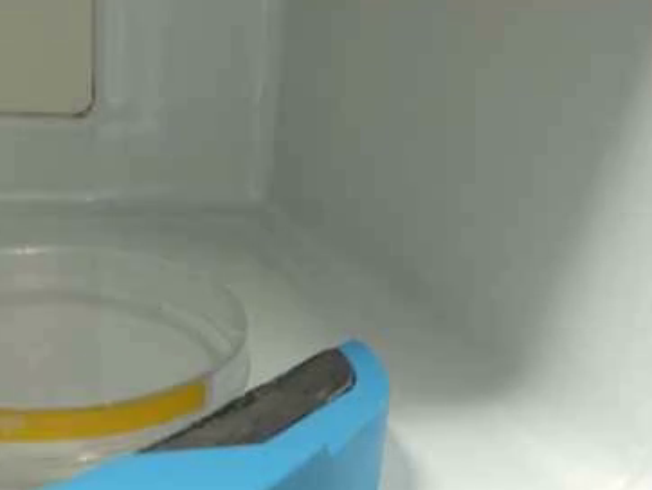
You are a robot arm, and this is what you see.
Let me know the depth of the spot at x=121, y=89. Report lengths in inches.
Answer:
About 12.6 inches.
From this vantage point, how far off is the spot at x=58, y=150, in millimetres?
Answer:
About 318 millimetres.
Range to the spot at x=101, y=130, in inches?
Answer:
About 12.7 inches.
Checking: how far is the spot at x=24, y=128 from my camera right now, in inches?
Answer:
About 12.2 inches.
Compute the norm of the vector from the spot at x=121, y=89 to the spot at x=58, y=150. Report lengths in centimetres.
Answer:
About 3.5 centimetres.
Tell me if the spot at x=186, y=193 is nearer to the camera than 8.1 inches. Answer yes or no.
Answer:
No.
